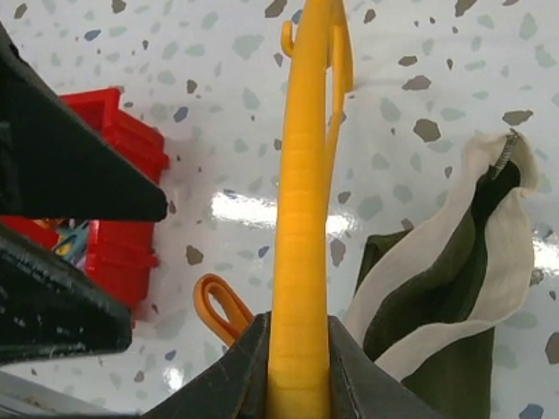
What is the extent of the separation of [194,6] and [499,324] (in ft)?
1.253

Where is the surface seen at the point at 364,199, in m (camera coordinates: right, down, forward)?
(0.064, -0.007, 0.409)

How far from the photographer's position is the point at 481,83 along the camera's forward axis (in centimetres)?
39.5

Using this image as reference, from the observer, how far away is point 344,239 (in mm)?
408

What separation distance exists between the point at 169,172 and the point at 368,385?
414 millimetres

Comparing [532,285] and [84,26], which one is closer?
[532,285]

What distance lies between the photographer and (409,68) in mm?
419

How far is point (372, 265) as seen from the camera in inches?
15.26

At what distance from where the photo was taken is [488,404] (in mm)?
339

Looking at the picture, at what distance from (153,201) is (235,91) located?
268 mm

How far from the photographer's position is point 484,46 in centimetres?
40.0

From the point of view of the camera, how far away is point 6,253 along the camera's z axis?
127 millimetres

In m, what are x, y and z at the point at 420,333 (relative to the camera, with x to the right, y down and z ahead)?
(0.093, 0.081, 0.346)

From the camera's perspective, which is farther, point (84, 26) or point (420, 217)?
point (84, 26)

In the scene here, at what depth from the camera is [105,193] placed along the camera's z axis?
22.3 cm

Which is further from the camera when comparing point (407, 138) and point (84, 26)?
point (84, 26)

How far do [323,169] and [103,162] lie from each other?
0.404ft

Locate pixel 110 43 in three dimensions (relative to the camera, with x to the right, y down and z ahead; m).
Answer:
(-0.163, -0.159, 0.546)

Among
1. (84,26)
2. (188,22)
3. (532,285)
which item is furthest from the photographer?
(84,26)

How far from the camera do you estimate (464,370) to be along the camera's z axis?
347mm

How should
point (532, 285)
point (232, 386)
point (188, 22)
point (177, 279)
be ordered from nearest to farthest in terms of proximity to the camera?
point (232, 386)
point (532, 285)
point (177, 279)
point (188, 22)

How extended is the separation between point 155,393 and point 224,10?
33.8 cm

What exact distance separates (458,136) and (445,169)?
26 millimetres
